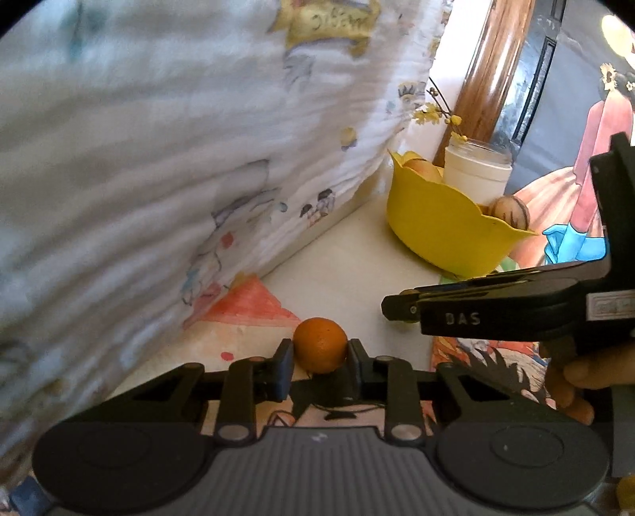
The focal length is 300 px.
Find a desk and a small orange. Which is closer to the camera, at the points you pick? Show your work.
Desk: at (348, 261), depth ~ 28.6 cm
Small orange: at (321, 344), depth ~ 14.9 cm
Compare the depths: 14.9 < 28.6
Closer to the camera: small orange
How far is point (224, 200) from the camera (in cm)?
8.1
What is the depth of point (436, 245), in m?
0.31
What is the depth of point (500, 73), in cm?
32.5
